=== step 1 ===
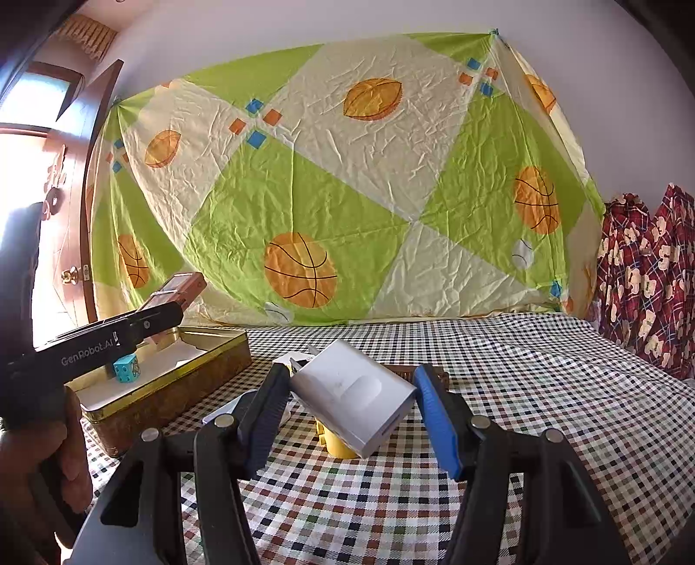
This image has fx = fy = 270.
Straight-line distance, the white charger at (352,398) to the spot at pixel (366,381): 1.0 centimeters.
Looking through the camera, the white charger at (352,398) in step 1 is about 10.4 centimeters away.
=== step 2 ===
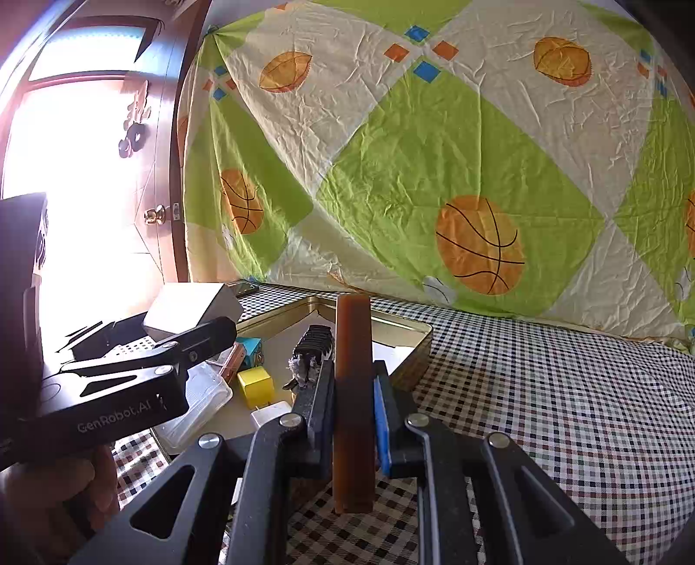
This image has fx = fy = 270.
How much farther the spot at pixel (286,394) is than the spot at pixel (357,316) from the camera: 13.1 centimeters.
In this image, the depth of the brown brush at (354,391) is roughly 10.1 centimeters.
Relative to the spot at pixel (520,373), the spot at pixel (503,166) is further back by 5.0 centimeters.
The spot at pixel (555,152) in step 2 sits 27.6 centimeters from the camera.
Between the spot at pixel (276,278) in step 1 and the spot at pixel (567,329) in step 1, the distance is 59.1 centimeters.
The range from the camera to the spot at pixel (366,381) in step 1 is 10.9 centimeters.
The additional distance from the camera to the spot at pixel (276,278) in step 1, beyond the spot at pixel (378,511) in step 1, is 40.9 centimeters.
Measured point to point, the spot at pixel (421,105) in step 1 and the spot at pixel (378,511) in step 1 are 66.1 centimeters apart.
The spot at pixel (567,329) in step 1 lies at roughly 37.5 centimeters from the camera.
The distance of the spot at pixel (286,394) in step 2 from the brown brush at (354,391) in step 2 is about 17.3 centimeters.
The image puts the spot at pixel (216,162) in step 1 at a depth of 50.2 centimeters.
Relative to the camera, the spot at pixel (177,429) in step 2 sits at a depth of 16.5 centimeters.
